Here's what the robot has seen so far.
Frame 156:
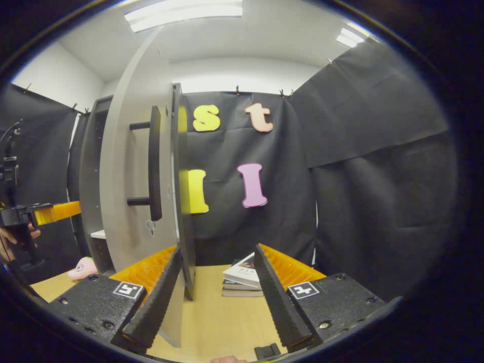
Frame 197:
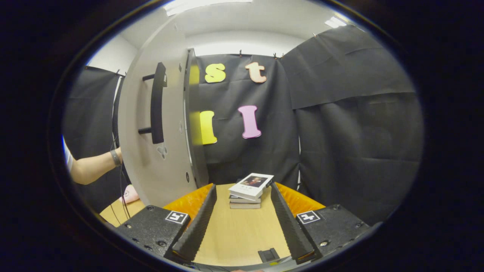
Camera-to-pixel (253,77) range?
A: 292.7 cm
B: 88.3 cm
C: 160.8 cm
B: 88.3 cm
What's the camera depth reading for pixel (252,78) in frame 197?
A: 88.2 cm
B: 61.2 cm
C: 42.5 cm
A: 88.2 cm
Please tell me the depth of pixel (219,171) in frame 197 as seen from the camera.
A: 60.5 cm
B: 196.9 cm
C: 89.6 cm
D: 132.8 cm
C: 89.6 cm
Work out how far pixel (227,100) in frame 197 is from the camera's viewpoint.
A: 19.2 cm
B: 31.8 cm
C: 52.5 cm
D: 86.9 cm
D: 86.9 cm
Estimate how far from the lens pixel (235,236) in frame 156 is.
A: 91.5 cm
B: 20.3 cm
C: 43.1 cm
A: 91.5 cm
